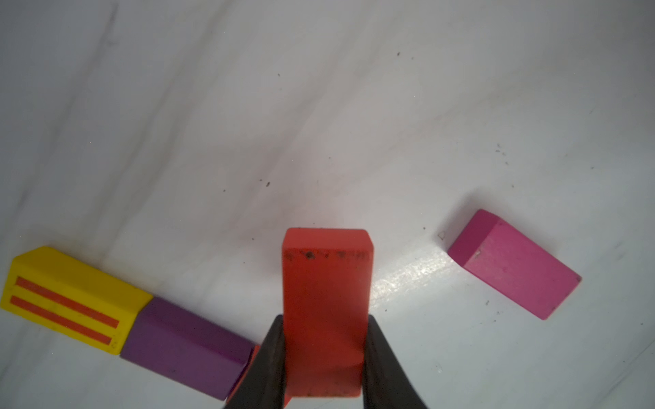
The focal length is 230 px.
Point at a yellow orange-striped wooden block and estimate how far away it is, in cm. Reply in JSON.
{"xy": [58, 291], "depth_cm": 10.8}
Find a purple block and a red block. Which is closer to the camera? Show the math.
Purple block: pixel (176, 344), depth ≈ 11.7 cm
Red block: pixel (326, 256), depth ≈ 7.0 cm
Comparison: 7.0 < 11.7
Closer to the camera: red block
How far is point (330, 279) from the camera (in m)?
0.072
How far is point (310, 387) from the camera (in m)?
0.082
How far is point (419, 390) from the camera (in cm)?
14.9
